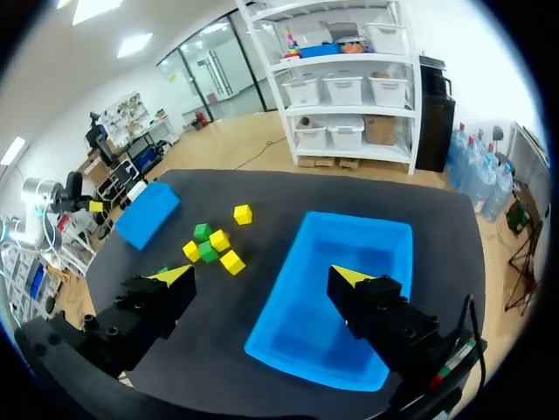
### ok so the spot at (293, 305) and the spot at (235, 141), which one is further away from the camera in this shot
the spot at (235, 141)

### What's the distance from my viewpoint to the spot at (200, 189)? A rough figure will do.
0.6 metres

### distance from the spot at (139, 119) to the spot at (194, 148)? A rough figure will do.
2.1 metres

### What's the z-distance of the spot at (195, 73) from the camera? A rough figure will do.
3.2 metres

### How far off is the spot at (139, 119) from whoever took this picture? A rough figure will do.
3.4 metres

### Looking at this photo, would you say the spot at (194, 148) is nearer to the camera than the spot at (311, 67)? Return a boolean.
false

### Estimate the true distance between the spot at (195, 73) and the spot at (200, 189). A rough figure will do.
4.2 metres

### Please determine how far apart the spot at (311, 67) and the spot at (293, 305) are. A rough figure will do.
1.9 metres

